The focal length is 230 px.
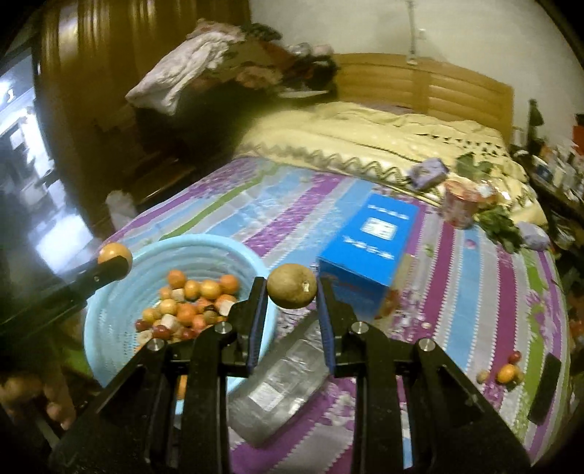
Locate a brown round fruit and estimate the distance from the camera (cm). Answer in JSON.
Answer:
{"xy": [292, 286], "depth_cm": 11.0}

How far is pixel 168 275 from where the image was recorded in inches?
16.68

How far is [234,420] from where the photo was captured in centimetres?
17.2

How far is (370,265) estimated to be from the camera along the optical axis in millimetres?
220

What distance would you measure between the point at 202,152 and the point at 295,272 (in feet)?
4.236

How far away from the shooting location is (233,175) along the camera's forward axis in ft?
2.883

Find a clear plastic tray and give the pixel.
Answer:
(281, 379)

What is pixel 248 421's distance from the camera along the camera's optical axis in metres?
0.172

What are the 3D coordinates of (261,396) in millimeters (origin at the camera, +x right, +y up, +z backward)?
(-29, -180, -197)

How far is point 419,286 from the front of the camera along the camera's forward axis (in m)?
0.397

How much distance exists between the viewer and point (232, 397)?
0.642 ft

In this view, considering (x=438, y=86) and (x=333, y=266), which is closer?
(x=333, y=266)

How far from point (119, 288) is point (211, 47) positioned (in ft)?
4.535

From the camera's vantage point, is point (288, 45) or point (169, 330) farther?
point (288, 45)

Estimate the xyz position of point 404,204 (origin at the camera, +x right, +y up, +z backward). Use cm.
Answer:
(17.8, 4.3, -30.8)

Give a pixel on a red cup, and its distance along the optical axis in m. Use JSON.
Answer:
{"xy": [462, 204], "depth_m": 0.475}

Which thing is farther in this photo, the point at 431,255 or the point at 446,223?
the point at 446,223

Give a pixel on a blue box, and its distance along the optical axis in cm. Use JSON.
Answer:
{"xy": [372, 252], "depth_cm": 23.6}

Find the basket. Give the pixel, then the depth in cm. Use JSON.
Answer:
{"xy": [110, 321], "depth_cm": 30.2}

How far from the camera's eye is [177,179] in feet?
3.697

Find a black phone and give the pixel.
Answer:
(546, 387)

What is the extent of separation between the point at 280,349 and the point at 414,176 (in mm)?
660

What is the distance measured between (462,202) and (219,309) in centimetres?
64.3
